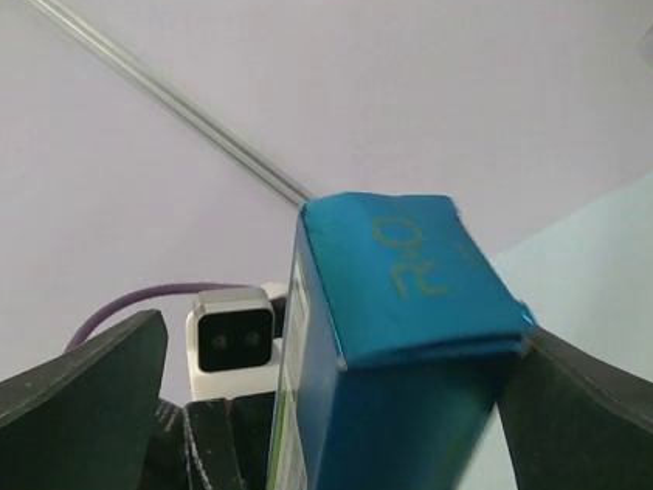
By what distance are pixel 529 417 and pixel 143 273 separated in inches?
37.67

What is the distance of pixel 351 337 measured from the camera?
0.343 feet

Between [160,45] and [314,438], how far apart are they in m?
1.031

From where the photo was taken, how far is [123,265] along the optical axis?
1.000 meters

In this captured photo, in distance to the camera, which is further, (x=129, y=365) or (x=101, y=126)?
(x=101, y=126)

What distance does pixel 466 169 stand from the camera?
2.853 ft

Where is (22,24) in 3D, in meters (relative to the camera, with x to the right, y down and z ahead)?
(-0.547, -0.400, 1.080)

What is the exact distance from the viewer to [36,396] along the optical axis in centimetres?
8.8

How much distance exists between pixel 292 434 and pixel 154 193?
97.6 cm

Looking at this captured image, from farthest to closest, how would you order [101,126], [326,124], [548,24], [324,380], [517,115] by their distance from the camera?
[101,126], [326,124], [517,115], [548,24], [324,380]

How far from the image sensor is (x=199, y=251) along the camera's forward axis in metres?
1.053

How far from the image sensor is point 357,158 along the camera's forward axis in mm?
983

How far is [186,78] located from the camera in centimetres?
106.7

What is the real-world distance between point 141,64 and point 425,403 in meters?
1.110

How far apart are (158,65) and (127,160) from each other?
181 millimetres

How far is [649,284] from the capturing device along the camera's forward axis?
603 millimetres

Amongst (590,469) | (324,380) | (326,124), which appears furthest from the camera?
(326,124)

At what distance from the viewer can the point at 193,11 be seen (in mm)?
937

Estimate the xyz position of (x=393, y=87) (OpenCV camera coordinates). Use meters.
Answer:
(0.100, -0.217, 0.835)

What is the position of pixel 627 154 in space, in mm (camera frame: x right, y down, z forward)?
(371, -109, 709)

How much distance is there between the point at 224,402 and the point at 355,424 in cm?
19.9

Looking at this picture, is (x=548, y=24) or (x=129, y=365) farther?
(x=548, y=24)

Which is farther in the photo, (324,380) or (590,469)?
(324,380)
